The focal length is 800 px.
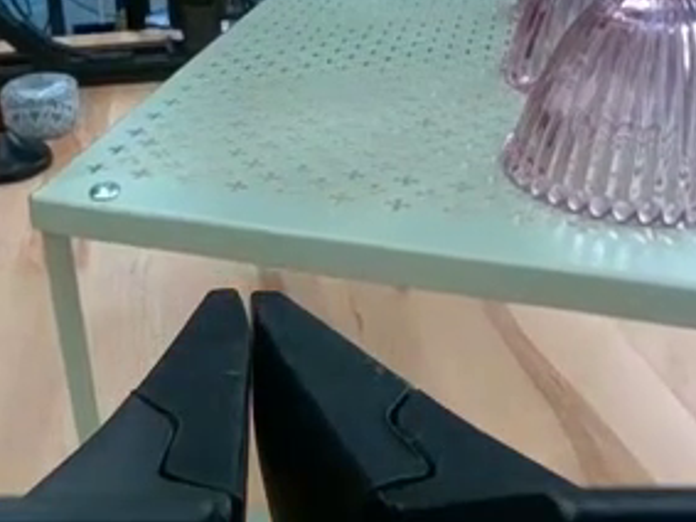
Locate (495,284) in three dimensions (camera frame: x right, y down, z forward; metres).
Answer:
(0.036, 0.006, 0.215)

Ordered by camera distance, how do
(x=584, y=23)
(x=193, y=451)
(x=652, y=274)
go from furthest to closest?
1. (x=584, y=23)
2. (x=652, y=274)
3. (x=193, y=451)

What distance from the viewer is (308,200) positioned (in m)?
0.237

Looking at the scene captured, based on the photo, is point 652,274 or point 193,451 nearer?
point 193,451

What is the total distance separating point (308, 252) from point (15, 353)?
23.0 cm

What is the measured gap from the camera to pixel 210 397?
7.5 centimetres

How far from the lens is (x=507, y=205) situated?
23.7cm

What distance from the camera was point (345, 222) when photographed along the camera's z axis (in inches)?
8.89

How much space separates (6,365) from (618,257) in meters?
0.288

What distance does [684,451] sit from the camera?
35.4cm

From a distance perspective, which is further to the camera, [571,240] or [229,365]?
[571,240]

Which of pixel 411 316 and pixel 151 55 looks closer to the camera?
pixel 411 316

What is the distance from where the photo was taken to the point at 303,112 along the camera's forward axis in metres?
0.298

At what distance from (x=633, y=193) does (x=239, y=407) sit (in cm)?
17.8

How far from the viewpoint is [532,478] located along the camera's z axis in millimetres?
67

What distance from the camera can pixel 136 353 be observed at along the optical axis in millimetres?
390

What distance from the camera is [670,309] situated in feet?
0.689

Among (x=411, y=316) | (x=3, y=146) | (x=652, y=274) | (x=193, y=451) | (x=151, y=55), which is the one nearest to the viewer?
(x=193, y=451)

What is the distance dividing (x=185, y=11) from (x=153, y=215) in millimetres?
538

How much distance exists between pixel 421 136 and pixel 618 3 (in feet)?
0.243

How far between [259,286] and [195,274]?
3.8 centimetres

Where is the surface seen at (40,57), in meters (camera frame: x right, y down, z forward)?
(-0.285, -0.189, 0.705)

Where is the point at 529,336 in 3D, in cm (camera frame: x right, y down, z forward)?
(8.5, 3.5, 41.5)
